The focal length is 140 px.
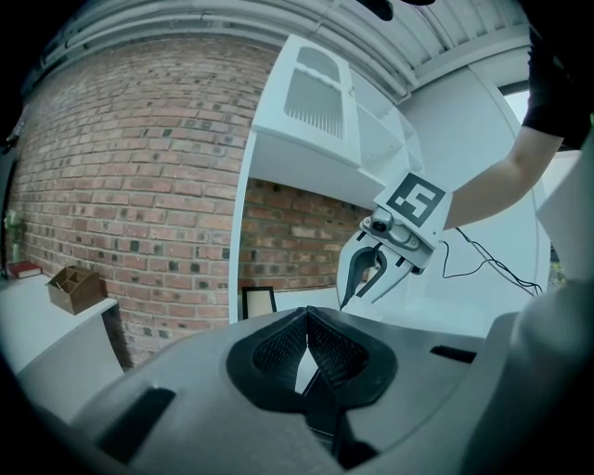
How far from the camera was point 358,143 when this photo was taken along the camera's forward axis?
0.351m

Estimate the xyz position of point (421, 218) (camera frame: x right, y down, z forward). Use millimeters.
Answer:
(127, -20, 120)

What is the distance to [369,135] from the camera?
54.3cm

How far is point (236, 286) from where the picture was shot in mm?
232

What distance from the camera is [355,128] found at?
0.348 metres

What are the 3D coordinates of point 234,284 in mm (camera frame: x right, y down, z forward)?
(-119, 85, 230)

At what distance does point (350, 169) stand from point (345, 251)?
0.962 ft

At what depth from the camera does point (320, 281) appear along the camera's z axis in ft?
2.200

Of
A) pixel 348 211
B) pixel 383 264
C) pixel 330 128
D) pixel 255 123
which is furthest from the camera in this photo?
pixel 348 211

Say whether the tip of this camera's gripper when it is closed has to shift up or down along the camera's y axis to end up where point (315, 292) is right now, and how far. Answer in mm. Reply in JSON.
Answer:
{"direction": "down", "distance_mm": 192}

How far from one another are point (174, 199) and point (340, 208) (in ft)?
2.442

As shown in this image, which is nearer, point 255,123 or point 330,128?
point 255,123

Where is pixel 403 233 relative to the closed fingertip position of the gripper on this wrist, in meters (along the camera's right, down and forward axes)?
(0.111, -0.058, 0.033)

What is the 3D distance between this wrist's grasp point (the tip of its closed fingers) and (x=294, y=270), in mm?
510

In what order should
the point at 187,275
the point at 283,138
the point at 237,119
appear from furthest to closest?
the point at 237,119 → the point at 187,275 → the point at 283,138

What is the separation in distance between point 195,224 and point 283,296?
16.94 inches

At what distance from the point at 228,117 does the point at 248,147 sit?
47.4 centimetres

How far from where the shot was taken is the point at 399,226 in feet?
0.478

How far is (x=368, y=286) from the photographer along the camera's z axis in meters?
0.160

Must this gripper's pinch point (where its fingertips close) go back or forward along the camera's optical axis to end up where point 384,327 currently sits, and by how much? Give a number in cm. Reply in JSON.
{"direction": "back", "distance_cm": 4.9}

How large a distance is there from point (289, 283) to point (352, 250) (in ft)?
1.530

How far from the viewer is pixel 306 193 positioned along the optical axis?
2.080ft

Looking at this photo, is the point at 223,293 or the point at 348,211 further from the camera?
the point at 348,211

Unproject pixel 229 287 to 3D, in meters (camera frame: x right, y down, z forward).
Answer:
(-0.127, 0.089, 0.226)

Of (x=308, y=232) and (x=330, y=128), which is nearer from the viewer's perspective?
(x=330, y=128)

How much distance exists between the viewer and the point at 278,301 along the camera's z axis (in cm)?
50.6

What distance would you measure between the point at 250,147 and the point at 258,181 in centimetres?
31.1
